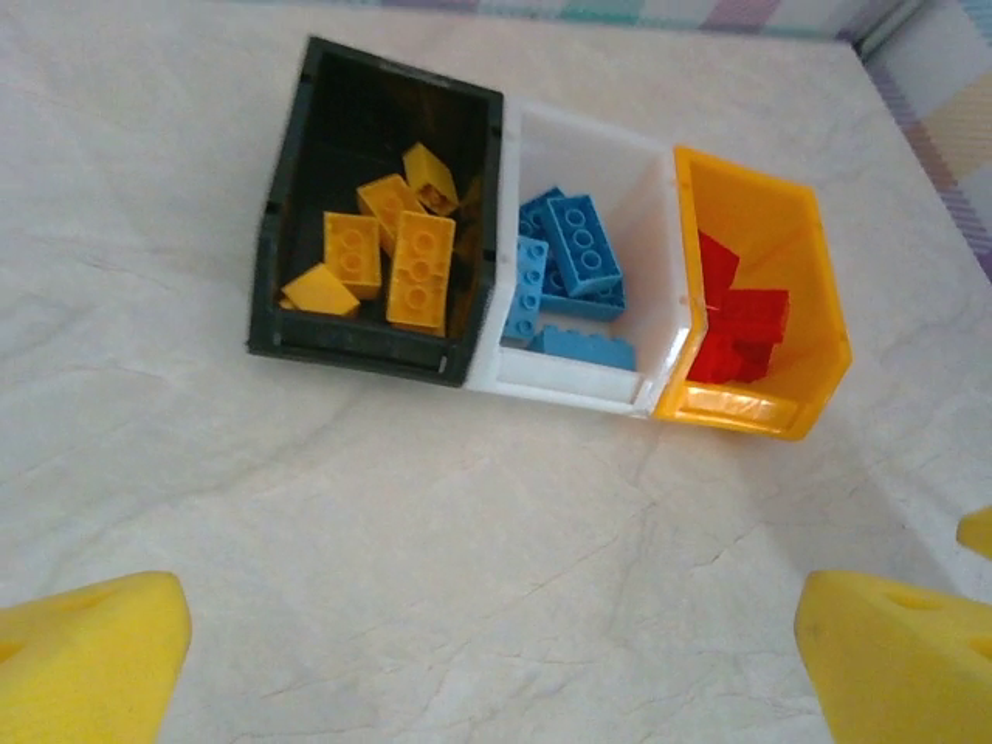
how much do we shift the wrist sideways to center the fingers on the white bin at <566, 386>
No need to be exact.
=> 5cm right
Along the approach axis only, how far from the fingertips to the yellow-orange bin at <744, 406>? No need to be exact.
=> about 28cm
To grab the yellow-orange bin at <744, 406>, do I steer left or right?
=> right
Sideways move to line up with the black bin at <357, 349>, please. No need to be exact.
=> 7cm left
